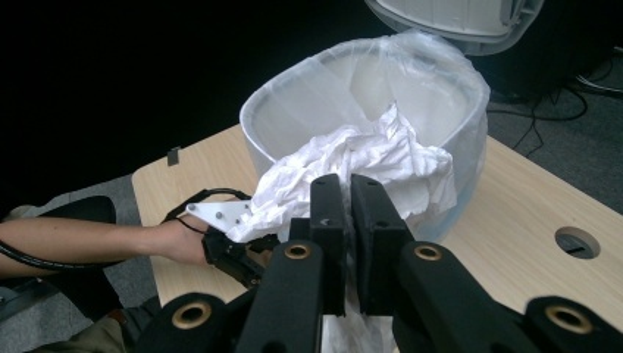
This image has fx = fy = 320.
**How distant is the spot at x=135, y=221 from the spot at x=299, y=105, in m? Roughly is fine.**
Roughly 1.31 metres

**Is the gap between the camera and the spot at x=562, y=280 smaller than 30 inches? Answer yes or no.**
Yes

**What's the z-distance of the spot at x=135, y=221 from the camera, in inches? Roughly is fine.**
Roughly 55 inches

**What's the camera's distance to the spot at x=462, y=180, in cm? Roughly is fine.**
Roughly 26 centimetres

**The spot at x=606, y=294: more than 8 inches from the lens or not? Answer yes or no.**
Yes

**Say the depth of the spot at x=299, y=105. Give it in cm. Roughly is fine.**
Roughly 34 centimetres

